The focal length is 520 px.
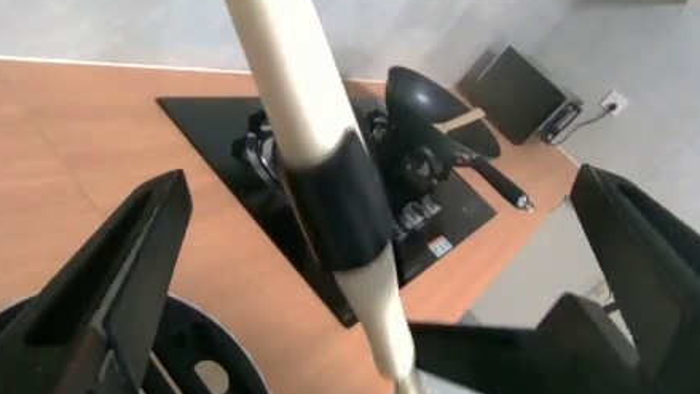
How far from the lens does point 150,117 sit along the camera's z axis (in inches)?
27.29

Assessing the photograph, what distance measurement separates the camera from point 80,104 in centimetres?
62.2

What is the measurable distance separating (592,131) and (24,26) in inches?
59.25

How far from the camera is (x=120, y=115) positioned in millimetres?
655

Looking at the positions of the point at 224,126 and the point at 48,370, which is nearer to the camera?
the point at 48,370

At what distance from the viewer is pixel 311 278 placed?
66.8 cm

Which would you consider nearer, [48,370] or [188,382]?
[48,370]

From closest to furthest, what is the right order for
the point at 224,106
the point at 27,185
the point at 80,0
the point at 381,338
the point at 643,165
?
the point at 381,338, the point at 27,185, the point at 80,0, the point at 224,106, the point at 643,165

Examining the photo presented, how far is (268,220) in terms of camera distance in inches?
27.49

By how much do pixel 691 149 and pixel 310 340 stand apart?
1386 mm

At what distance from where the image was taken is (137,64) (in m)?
0.771

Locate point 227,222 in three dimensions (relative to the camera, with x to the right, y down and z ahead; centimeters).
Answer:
(-15.5, 3.2, 64.4)

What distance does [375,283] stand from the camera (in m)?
0.122

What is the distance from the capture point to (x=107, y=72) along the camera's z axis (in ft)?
2.329

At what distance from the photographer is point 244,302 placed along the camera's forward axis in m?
0.567

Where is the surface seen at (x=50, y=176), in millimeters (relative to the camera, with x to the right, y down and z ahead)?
(-303, -21, 512)

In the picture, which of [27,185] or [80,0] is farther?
[80,0]

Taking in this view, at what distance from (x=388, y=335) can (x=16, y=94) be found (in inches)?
23.13

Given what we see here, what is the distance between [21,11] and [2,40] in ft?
0.136

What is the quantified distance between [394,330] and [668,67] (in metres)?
1.688

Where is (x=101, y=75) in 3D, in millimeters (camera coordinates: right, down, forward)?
(-339, -165, 695)

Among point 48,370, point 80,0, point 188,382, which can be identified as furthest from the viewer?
point 80,0

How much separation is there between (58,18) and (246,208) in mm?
326
